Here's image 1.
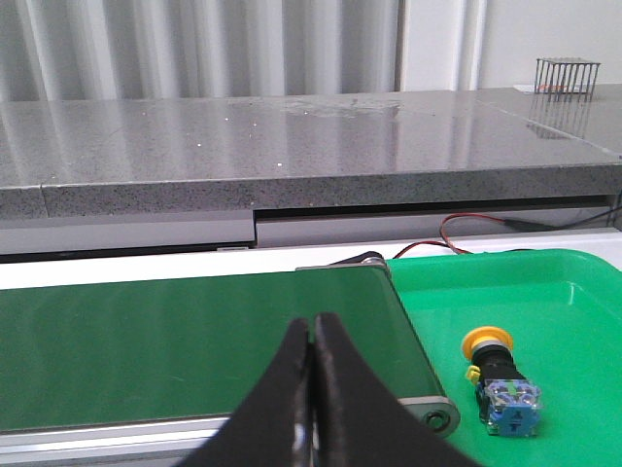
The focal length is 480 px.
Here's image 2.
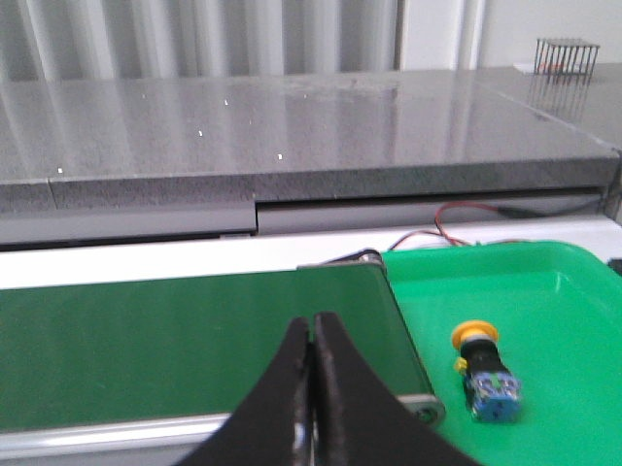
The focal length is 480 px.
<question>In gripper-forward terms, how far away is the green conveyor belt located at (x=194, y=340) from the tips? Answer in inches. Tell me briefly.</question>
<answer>Estimated 7.8 inches.</answer>
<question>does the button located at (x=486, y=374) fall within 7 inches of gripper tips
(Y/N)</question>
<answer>N</answer>
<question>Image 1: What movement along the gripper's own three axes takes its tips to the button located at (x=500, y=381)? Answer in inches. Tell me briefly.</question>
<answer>Approximately 5.2 inches to the right, 6.0 inches down and 7.2 inches forward.</answer>
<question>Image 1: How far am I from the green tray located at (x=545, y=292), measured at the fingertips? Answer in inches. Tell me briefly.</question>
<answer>Something like 17.7 inches.</answer>
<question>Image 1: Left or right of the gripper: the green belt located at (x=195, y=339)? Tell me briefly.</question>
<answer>From what I can see, left.</answer>
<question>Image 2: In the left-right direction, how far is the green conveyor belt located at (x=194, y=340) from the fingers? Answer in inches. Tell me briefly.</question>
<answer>3.4 inches to the left, more or less.</answer>
